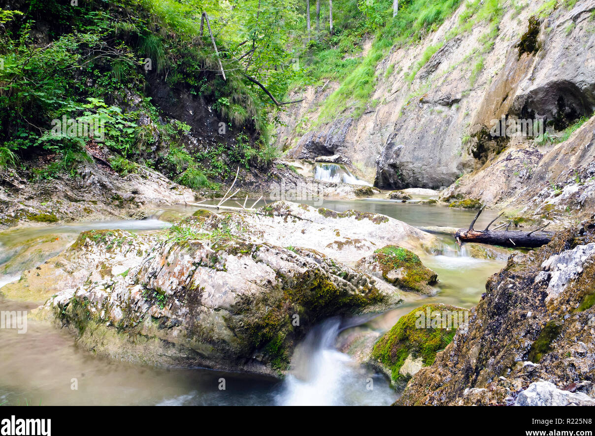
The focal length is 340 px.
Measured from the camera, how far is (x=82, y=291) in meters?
3.62

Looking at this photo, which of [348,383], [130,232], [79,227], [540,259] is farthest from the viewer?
[79,227]

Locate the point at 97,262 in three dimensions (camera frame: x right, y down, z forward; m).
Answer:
(-2.84, 0.63, 4.88)

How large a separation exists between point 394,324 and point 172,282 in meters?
2.24

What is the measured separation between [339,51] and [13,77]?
2840 cm

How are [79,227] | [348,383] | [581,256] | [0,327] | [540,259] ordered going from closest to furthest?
[581,256] → [540,259] → [348,383] → [0,327] → [79,227]

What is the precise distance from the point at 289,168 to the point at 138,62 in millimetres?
7340

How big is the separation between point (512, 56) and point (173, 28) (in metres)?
12.4

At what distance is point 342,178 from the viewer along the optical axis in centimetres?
2041

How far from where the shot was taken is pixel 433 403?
1807mm

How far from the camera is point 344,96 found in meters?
26.2

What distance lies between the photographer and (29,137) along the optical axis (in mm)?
8295

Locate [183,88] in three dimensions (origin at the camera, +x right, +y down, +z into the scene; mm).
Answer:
(-4305, -4882, 12958)

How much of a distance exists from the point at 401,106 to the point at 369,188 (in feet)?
21.0

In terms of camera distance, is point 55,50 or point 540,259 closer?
point 540,259

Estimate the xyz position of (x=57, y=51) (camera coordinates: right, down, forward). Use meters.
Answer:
(-5.85, -4.05, 8.34)

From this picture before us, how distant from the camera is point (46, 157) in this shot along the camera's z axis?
8541mm

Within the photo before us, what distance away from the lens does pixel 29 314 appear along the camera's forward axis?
3.82 m

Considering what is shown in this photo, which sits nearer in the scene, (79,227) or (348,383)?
(348,383)

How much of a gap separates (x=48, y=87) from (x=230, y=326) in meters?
8.73

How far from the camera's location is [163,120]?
487 inches

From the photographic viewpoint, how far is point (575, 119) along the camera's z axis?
10204 millimetres
